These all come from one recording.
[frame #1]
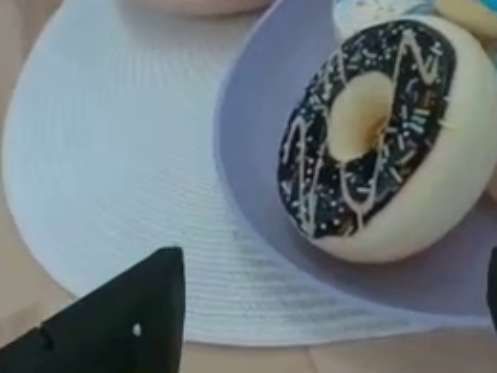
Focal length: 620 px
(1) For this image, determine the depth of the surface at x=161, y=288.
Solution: 0.091 m, roughly.
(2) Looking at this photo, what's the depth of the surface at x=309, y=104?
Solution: About 0.214 m.
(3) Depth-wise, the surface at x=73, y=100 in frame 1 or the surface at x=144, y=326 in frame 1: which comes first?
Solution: the surface at x=144, y=326 in frame 1
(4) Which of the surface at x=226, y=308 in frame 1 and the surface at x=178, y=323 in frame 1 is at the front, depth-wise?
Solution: The surface at x=178, y=323 in frame 1 is closer.
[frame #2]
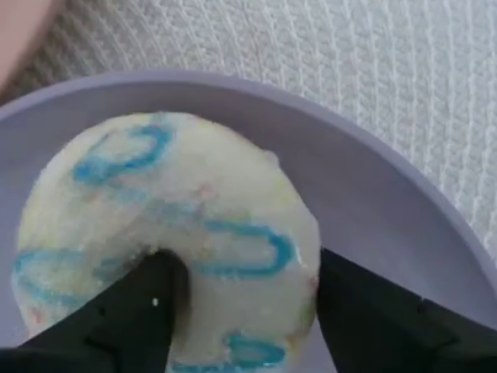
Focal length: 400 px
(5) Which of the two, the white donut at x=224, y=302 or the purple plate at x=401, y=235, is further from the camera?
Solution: The purple plate is farther.
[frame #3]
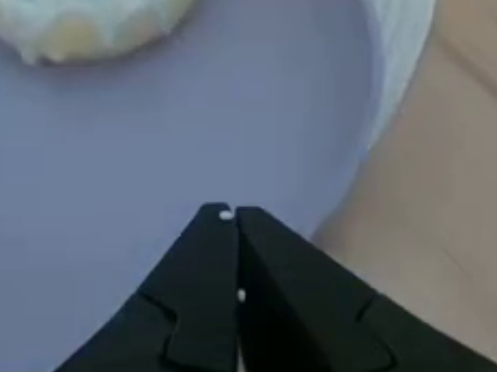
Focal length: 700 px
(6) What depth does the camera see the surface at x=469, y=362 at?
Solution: The depth is 0.066 m.
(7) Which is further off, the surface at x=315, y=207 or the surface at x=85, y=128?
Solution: The surface at x=85, y=128, by depth.
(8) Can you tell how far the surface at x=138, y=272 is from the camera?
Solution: 0.187 m or so.
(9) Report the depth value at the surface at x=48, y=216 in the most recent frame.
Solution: I'd say 0.195 m.
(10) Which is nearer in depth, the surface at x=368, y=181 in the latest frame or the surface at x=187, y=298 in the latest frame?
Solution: The surface at x=187, y=298 in the latest frame is closer.
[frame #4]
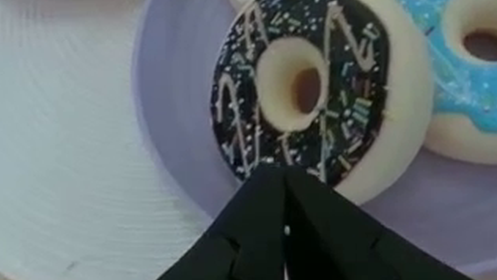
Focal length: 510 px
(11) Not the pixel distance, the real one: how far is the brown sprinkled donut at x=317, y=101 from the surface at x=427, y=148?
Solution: Approximately 0.042 m.
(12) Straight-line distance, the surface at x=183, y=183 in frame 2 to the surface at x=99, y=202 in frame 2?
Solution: Just about 0.020 m.
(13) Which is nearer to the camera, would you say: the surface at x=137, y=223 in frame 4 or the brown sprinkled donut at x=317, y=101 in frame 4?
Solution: It's the brown sprinkled donut at x=317, y=101 in frame 4.
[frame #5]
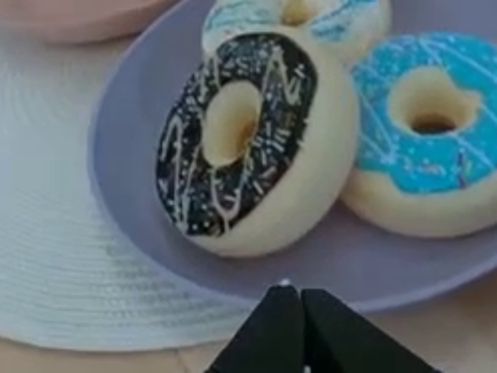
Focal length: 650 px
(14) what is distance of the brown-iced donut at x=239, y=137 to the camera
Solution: Depth: 0.225 m.
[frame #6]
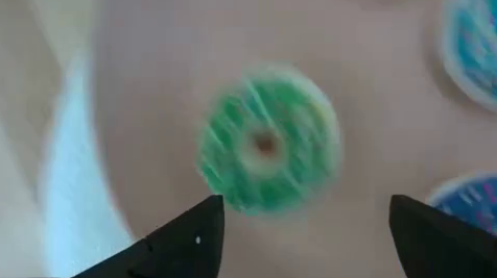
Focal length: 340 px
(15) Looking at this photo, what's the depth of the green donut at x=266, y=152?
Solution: 0.118 m or so.
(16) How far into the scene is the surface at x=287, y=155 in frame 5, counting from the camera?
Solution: 0.195 m or so.
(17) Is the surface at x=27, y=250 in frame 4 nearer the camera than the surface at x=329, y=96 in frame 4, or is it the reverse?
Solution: The surface at x=329, y=96 in frame 4, I think.
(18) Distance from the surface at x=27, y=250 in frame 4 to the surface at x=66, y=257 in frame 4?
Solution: Around 0.020 m.
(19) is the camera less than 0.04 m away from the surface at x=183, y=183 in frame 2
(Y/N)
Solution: N
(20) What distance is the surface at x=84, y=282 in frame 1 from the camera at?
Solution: Its depth is about 0.254 m.
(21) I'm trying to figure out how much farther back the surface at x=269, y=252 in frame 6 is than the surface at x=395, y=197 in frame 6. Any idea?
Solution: I'd say 0.028 m.
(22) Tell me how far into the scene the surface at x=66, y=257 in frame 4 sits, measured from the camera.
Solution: Roughly 0.214 m from the viewpoint.
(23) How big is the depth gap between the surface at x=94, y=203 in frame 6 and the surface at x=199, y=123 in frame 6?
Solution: Estimated 0.029 m.
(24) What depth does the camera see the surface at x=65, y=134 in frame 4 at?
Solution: The camera is 0.240 m from the surface at x=65, y=134 in frame 4.
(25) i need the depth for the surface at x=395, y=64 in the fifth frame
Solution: The surface at x=395, y=64 in the fifth frame sits about 0.235 m away.
